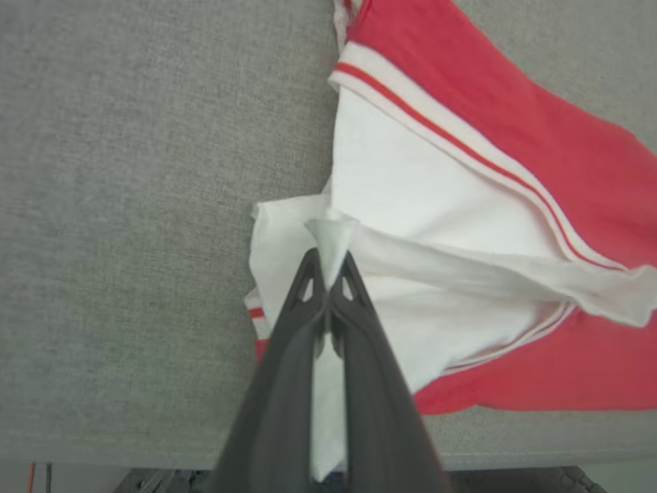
- Looking at this photo, is the white sleeve seen at column 425, row 206 or the spot at column 182, row 254 farther from where the picture was taken? Return JSON.
- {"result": "white sleeve seen at column 425, row 206"}
- What's the depth of the spot at column 343, row 128 in this frame in m? Return JSON.
- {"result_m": 0.142}
- Is it the case that the spot at column 653, row 172 is closer to the camera than the spot at column 478, row 28? Return JSON.
- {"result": false}
- From the white sleeve seen at column 425, row 206, how far is the spot at column 69, row 148 in m? Return JSON.
- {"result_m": 0.144}
- Measure how far the spot at column 508, row 215 and the spot at column 478, row 28 are from each other. (in m) Return JSON.
- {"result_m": 0.099}
- How far does the camera sit from the spot at column 69, row 148 in m? Return JSON.
- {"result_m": 0.111}
